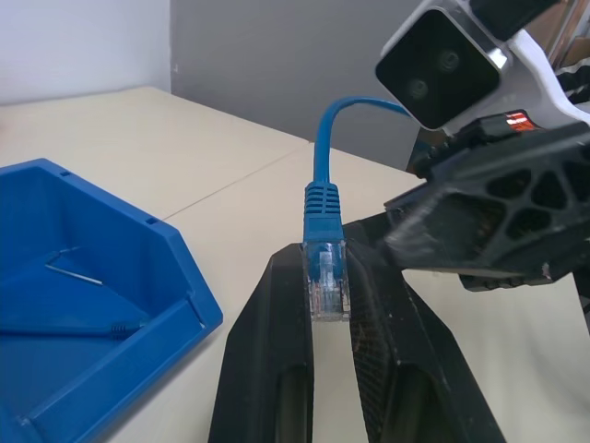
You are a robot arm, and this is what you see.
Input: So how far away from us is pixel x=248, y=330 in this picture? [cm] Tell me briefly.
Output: In camera coordinates, pixel x=248, y=330 has a depth of 6.5 centimeters.
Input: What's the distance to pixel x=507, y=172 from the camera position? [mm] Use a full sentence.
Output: Relative to the camera, pixel x=507, y=172 sits at a depth of 97 millimeters.
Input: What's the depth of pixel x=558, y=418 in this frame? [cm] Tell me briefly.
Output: The distance between the lens and pixel x=558, y=418 is 24.8 centimeters.
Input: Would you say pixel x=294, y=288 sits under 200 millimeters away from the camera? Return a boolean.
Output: True
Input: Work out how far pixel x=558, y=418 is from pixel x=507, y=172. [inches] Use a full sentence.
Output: Pixel x=507, y=172 lies at a distance from pixel x=558, y=418 of about 9.7 inches.
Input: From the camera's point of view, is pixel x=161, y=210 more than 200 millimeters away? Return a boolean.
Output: True
